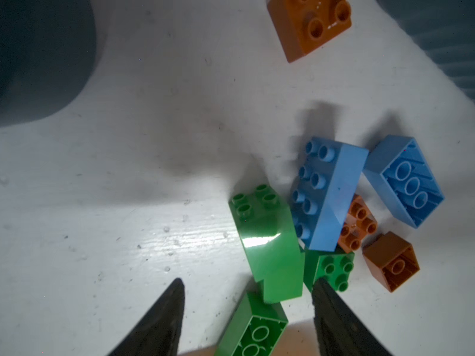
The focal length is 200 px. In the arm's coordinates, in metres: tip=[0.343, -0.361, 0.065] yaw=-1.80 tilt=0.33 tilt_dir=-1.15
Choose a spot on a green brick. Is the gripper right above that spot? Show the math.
Green brick: pixel (257, 324)
Going straight down, the gripper lands at: (226, 230)
Error right in the image ≈ 0.018 m
Error up in the image ≈ -0.064 m
Image right, in the arm's axes = (cos(yaw), sin(yaw)) = (cos(-1.80), sin(-1.80)) = (-0.227, -0.974)
Image up, in the arm's axes = (-sin(yaw), cos(yaw)) = (0.974, -0.227)
Move = error right × image right + error up × image up = 0.018 × (-0.227, -0.974) + (-0.064) × (0.974, -0.227) = (-0.066, -0.003) m
Goal = tip + move = (0.343, -0.361) + (-0.066, -0.003) = (0.277, -0.364) m
Distance to move = √((-0.066)² + (-0.003)²) = 0.066 m
Lined up (within 0.02 m)? 0.066 ≥ 0.02, so no
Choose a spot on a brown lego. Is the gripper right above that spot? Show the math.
Brown lego: pixel (390, 257)
Going straight down, the gripper lands at: (226, 230)
Error right in the image ≈ 0.126 m
Error up in the image ≈ -0.028 m
Image right, in the arm's axes = (cos(yaw), sin(yaw)) = (cos(-1.80), sin(-1.80)) = (-0.227, -0.974)
Image up, in the arm's axes = (-sin(yaw), cos(yaw)) = (0.974, -0.227)
Move = error right × image right + error up × image up = 0.126 × (-0.227, -0.974) + (-0.028) × (0.974, -0.227) = (-0.056, -0.116) m
Goal = tip + move = (0.343, -0.361) + (-0.056, -0.116) = (0.287, -0.477) m
Distance to move = √((-0.056)² + (-0.116)²) = 0.129 m
Lined up (within 0.02 m)? 0.129 ≥ 0.02, so no
